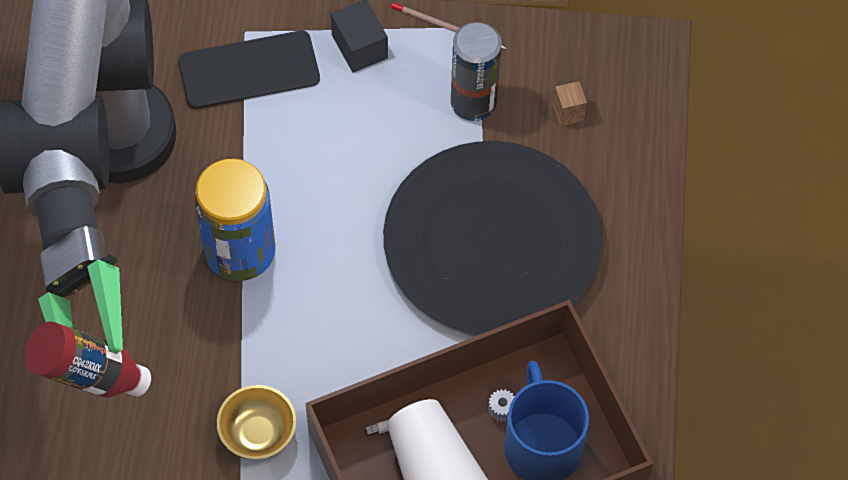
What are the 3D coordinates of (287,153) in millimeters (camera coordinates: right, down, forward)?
(-154, -98, 2379)

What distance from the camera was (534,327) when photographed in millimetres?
2231

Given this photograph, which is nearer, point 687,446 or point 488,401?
point 488,401

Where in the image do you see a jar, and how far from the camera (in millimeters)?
(235, 219), 2178 millimeters

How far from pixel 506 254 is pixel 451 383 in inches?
6.53

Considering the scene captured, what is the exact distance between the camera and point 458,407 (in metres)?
2.238

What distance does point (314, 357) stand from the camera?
2.266 m

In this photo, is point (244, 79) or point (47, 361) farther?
point (244, 79)

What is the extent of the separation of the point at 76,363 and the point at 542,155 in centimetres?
63.7

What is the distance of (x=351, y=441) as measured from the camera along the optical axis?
87.37 inches

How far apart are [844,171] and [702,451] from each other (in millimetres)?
551

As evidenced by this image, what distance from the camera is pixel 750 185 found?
3399 millimetres

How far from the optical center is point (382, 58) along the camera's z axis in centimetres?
243.1

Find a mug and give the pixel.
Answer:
(545, 429)

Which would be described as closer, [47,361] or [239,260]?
[47,361]

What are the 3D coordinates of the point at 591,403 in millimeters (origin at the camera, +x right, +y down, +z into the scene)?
(178, 174, 2242)

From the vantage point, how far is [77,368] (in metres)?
1.979

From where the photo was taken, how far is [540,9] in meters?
2.473

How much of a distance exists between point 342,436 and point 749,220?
1320 millimetres
